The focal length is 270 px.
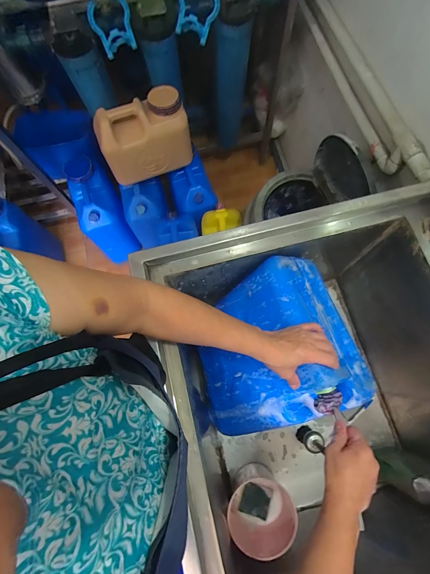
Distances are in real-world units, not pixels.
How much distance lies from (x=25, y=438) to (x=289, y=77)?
148.7 cm

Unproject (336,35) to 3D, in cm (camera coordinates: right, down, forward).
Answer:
(42.2, -86.9, 96.2)

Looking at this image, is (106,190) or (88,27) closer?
(88,27)

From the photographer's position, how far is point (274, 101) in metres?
1.291

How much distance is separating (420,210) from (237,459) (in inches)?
30.97

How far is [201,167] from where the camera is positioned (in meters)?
1.221

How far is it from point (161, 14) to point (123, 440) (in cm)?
114.7

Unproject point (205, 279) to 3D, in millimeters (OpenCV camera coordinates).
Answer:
(-21, -16, 620)

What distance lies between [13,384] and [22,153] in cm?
113.3

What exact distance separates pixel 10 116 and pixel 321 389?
1.787 meters

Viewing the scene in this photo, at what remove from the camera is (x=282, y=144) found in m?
1.600

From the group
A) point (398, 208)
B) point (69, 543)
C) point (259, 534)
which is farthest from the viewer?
point (259, 534)

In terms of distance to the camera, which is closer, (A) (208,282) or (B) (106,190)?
(A) (208,282)

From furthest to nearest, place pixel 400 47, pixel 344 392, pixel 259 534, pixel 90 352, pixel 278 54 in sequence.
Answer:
1. pixel 278 54
2. pixel 400 47
3. pixel 259 534
4. pixel 344 392
5. pixel 90 352

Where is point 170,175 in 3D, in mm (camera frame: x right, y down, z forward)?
(-192, -480, 1189)

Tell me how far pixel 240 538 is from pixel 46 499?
708 mm

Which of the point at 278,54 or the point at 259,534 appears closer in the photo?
the point at 259,534

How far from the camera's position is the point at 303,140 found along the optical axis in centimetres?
152.2

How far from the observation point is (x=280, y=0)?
0.910 metres

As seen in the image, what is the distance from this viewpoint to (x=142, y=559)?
0.202 meters

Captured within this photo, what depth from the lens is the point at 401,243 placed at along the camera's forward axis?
0.597m

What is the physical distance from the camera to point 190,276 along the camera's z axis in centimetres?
57.9

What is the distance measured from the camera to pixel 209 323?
0.383 metres
